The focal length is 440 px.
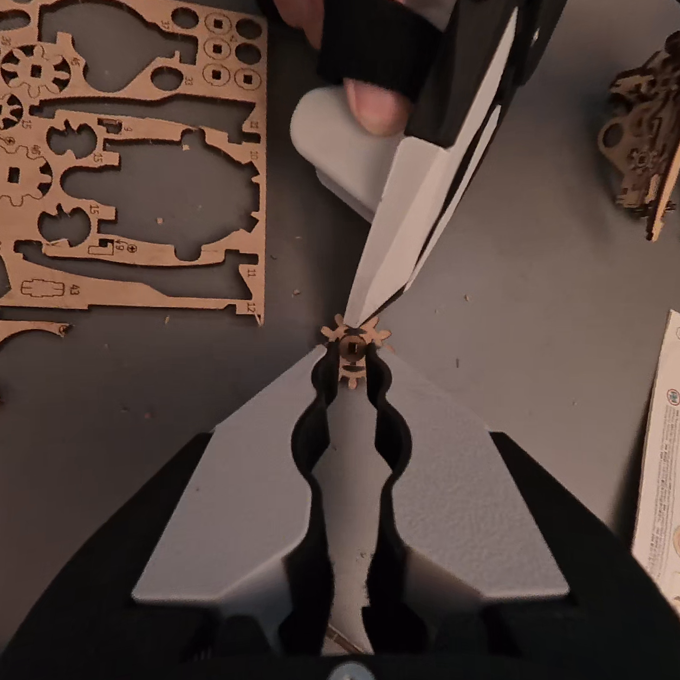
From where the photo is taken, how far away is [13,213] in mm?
160

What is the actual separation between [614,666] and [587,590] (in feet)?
0.04

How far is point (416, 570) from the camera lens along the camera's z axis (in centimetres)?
6.4

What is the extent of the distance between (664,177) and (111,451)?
9.37 inches

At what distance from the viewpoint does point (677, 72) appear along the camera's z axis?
0.19 metres

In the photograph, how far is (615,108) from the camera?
224 mm

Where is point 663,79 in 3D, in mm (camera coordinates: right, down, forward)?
(137, -107, 192)

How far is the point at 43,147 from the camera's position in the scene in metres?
0.17

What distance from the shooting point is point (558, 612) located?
0.186ft

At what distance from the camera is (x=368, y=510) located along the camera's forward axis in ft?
0.52

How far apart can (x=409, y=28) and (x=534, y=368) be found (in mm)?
131

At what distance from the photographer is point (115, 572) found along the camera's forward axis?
0.07m

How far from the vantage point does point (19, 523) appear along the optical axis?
13.7 centimetres

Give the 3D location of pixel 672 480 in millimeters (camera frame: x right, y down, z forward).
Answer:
(146, 63, 179)

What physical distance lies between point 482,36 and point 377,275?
6.8 cm

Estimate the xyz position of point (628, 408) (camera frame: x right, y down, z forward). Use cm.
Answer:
(13.2, 3.3, 19.1)

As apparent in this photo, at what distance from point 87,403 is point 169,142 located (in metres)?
0.10
